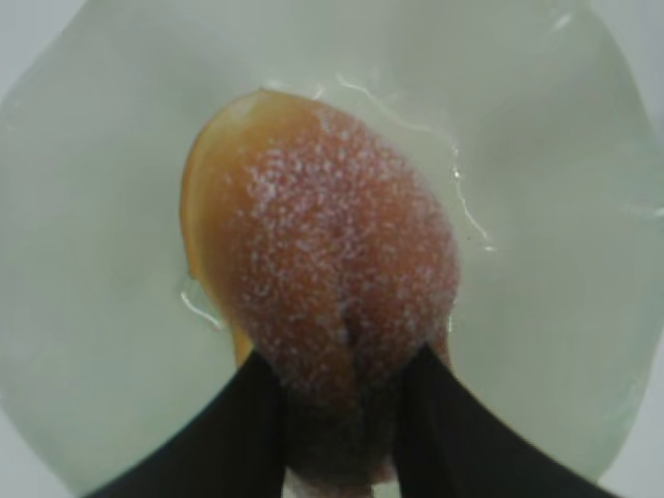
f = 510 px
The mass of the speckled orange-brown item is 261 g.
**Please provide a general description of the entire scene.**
A rounded, orange-brown item covered in white speckles is seen from above, over a pale green, translucent dish with a wavy rim. Dark gripper fingers extend from the bottom edge towards the item. The image is somewhat blurred, and the background is pale and plain.

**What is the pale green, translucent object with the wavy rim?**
A plate or shallow bowl

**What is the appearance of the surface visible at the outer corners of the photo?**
A plain, pale whitish-grey surface

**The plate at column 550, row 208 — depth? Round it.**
0.20 m.

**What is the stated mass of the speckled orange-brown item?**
261 g

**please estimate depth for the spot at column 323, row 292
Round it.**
0.09 m.

